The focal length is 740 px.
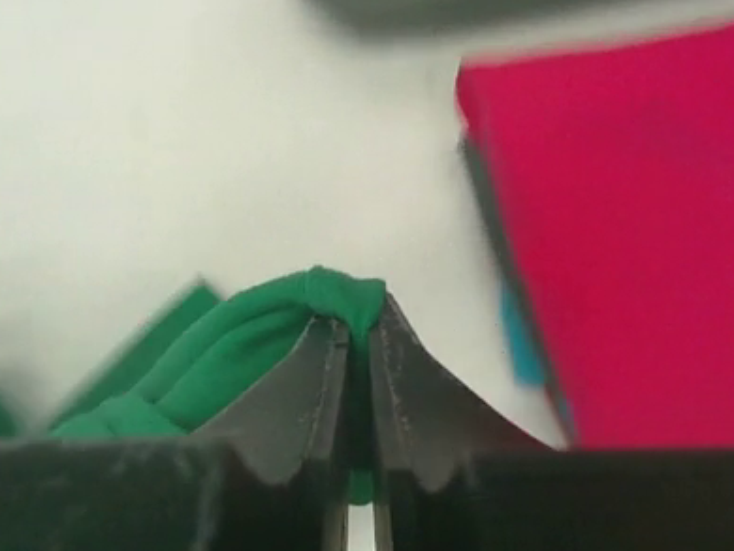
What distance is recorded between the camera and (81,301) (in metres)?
0.499

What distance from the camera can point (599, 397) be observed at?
0.303 m

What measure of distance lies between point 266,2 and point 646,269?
1.263 feet

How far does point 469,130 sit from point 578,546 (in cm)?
35.1

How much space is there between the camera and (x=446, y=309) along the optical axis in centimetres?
43.8

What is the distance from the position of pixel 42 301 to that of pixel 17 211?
8.1 cm

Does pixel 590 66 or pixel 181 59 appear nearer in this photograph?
pixel 590 66

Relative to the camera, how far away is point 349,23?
50.0cm

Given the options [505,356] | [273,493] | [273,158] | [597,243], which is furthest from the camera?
[273,158]

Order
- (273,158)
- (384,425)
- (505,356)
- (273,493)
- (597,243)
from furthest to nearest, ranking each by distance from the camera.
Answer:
1. (273,158)
2. (505,356)
3. (597,243)
4. (384,425)
5. (273,493)

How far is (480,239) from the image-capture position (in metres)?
0.448

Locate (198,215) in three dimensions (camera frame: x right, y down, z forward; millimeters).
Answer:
(-118, -42, 500)

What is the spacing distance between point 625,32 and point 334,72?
0.672 feet

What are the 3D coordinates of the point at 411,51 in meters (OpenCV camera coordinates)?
(0.031, -0.162, 0.511)

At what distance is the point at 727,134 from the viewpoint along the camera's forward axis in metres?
0.338

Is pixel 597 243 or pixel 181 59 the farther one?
pixel 181 59

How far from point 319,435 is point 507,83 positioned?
30.7 cm

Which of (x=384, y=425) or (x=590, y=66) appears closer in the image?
(x=384, y=425)

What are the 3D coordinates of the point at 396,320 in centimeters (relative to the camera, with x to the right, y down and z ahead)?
(0.5, 0.7, 12.4)

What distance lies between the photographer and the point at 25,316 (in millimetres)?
505

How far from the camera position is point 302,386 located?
95mm

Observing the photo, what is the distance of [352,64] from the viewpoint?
0.518 metres

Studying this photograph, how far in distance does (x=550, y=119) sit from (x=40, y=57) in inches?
17.77
